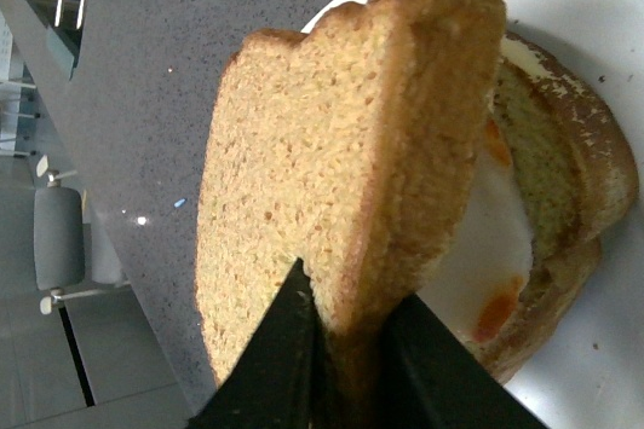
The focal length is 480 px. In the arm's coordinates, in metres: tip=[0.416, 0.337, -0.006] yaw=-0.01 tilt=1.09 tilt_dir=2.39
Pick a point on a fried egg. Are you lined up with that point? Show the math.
Fried egg: at (492, 238)
Where the gripper would land, going straight down: (535, 251)
Offset right in the picture ≈ 0.012 m, after correcting for the viewing angle (in raw pixels, the point is left of the landing spot)
Offset up in the picture ≈ 0.005 m
Picture right, in the arm's axes = (cos(yaw), sin(yaw)) = (cos(-0.01), sin(-0.01)) = (1.000, -0.010)
Picture up, in the arm's axes = (-sin(yaw), cos(yaw)) = (0.010, 1.000)
Move = offset right * picture right + offset up * picture up = 0.012 * (1.000, -0.010) + 0.005 * (0.010, 1.000) = (0.012, 0.005) m
New position = tip + move = (0.416, 0.337) + (0.012, 0.005) = (0.428, 0.342) m
Length of the move = sqrt(0.012^2 + 0.005^2) = 0.013 m
Lined up (within 0.02 m)? 0.013 < 0.02, so yes
